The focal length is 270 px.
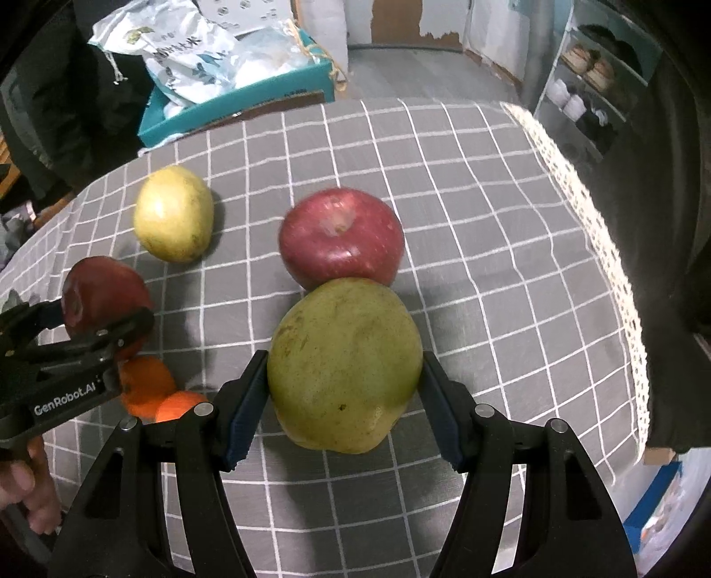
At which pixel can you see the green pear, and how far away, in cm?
[344, 364], 8.9 cm

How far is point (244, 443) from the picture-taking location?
0.243 ft

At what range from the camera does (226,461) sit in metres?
0.060

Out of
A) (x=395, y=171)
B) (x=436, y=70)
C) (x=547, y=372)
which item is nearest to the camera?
(x=547, y=372)

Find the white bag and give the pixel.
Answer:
(177,48)

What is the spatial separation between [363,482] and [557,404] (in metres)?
0.144

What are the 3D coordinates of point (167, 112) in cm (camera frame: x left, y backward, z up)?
(35.7, -38.2, 35.4)

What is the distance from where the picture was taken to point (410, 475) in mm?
134

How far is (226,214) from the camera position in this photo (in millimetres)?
219

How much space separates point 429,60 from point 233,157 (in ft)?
4.706

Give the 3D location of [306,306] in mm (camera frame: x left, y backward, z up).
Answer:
(15, -106, -7)

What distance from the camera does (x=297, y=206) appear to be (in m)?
0.151

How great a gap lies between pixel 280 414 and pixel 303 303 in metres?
0.046

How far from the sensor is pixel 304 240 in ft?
0.462

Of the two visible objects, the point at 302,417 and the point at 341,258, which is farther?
the point at 341,258

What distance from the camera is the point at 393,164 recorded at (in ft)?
0.731

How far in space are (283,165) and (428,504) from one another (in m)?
0.286

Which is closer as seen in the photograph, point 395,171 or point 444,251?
point 444,251

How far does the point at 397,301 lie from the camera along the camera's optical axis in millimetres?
111
